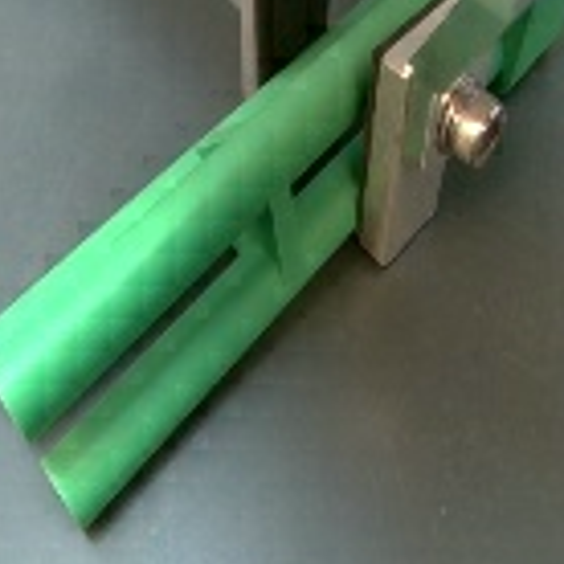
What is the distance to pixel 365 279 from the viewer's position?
0.456ft

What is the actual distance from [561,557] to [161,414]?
0.074 meters

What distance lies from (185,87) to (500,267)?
3.39 inches

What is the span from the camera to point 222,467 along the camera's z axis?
0.119 m

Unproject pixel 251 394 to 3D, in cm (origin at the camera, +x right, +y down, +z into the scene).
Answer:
(-0.6, 1.7, 12.6)

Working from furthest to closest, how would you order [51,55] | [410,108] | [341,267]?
[51,55] → [341,267] → [410,108]

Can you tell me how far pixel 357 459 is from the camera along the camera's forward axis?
0.393 ft

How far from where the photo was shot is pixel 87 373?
0.332 feet

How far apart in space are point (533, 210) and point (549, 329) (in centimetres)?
2.5

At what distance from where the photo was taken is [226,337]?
124 millimetres

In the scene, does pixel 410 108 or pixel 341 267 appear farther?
pixel 341 267

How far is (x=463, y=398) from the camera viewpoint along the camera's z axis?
0.125 m

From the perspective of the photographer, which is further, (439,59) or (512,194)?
(512,194)

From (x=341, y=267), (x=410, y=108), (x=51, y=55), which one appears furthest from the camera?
(x=51, y=55)

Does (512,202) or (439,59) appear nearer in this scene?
(439,59)

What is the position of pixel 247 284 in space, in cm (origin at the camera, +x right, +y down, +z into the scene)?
(-0.7, 0.0, 12.7)

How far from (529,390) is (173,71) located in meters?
0.107

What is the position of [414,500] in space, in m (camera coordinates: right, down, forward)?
(0.024, 0.030, 0.116)

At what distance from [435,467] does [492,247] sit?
44mm

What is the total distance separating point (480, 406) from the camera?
12.5cm

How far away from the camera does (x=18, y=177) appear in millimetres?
154

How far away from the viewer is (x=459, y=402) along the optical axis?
12.5 centimetres

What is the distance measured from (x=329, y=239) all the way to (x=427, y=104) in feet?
0.102
